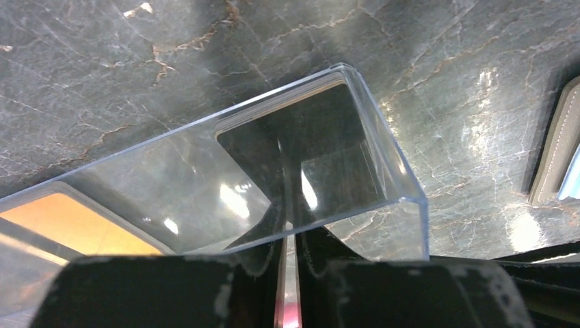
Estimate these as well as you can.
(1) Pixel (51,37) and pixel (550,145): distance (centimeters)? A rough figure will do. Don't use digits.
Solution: twenty-one centimetres
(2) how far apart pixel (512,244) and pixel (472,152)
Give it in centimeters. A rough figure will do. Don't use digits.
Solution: sixteen centimetres
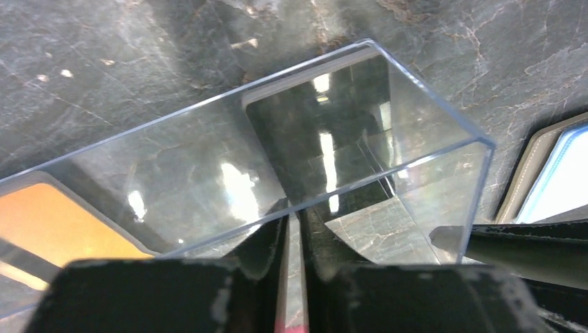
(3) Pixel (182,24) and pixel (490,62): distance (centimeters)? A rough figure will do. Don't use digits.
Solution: thirteen centimetres
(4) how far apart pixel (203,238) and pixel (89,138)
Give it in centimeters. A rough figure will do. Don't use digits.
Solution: eight centimetres
